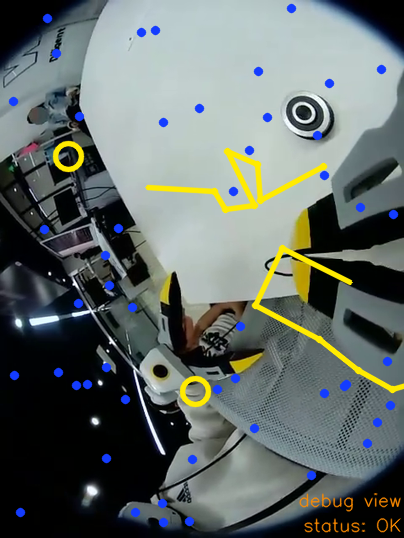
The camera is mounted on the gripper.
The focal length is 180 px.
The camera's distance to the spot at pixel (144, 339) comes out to 4919 mm.
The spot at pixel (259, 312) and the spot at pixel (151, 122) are 383 mm apart.
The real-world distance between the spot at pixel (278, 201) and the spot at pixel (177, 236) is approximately 244 mm.
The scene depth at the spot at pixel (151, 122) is 233 mm.
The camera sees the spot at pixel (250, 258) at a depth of 243 mm.
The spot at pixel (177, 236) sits 370 mm from the camera.
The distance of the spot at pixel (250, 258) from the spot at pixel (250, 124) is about 172 mm.
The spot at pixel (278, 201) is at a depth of 167 mm.
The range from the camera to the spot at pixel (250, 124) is 136 mm.
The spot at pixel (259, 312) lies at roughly 282 mm from the camera.
